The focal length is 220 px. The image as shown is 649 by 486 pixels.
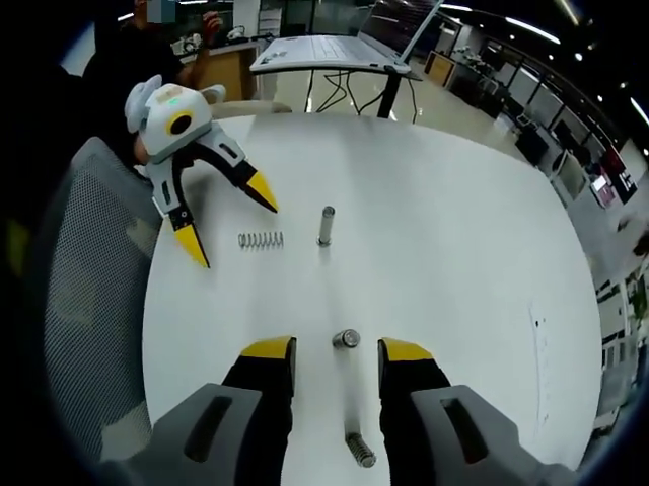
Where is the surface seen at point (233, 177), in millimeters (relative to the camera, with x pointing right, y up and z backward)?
(-107, 76, -208)

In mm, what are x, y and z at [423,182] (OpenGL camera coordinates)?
(154, 110, -330)

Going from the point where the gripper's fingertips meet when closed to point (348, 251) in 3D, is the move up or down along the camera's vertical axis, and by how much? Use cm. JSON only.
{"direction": "up", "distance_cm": 5.7}

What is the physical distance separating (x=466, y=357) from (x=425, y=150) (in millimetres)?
384

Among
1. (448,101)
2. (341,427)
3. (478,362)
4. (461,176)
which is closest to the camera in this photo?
(341,427)

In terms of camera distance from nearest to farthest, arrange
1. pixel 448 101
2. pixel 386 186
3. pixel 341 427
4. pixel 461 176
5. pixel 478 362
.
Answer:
pixel 341 427
pixel 478 362
pixel 386 186
pixel 461 176
pixel 448 101

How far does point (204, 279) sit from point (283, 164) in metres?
0.204

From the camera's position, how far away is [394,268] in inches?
9.76

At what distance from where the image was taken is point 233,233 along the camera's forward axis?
9.63 inches

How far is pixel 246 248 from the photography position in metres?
0.237

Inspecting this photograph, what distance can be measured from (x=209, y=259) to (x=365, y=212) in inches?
8.18

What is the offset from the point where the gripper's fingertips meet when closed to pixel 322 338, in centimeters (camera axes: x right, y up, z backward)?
(-1.4, -3.0, -7.6)

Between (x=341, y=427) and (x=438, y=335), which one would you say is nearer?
(x=341, y=427)

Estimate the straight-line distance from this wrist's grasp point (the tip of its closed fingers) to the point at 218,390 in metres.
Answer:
0.084

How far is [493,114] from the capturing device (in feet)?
9.849

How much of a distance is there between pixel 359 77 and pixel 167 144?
3638 millimetres

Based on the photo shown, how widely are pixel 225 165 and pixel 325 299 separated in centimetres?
18.3

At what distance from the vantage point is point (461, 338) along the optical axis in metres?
0.213

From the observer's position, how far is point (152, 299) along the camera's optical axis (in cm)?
19.0

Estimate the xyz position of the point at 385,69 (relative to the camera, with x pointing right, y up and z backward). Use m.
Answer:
(0.087, 0.292, -0.253)

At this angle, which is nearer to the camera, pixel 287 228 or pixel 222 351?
pixel 222 351

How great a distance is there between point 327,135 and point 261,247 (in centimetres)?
25.1

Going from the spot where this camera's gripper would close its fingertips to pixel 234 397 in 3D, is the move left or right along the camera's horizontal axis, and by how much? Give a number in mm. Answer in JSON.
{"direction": "left", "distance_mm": 37}

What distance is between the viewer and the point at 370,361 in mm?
195

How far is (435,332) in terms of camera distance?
21.6cm

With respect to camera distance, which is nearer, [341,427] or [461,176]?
[341,427]

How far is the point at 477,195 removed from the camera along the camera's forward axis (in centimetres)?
34.3
